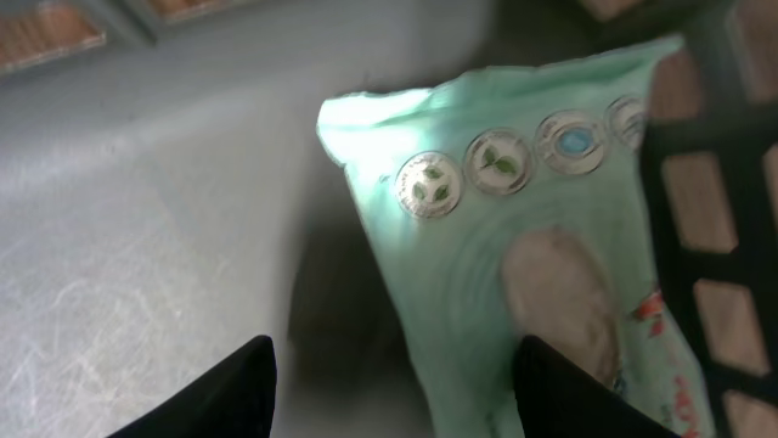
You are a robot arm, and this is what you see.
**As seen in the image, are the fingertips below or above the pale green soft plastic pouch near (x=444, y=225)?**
below

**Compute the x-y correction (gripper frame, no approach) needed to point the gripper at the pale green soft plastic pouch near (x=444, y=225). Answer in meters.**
0.013 meters to the right, 0.031 meters up

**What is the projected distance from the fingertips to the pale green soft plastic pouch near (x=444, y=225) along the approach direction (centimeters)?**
0.9 centimeters

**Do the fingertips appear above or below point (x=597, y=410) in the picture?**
above

